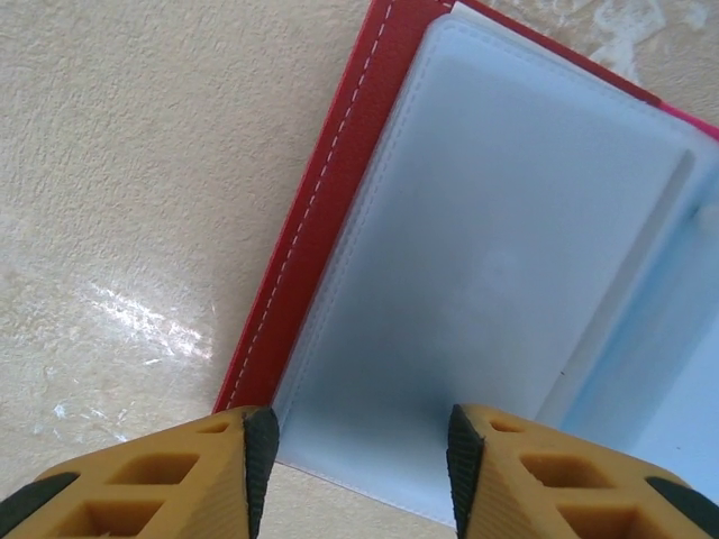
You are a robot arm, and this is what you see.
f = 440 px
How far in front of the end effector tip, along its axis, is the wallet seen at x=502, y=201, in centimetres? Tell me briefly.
1.1 cm ahead.
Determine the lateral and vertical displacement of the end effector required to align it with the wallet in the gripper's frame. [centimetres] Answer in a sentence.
2.6 cm right and 4.6 cm up should do it.
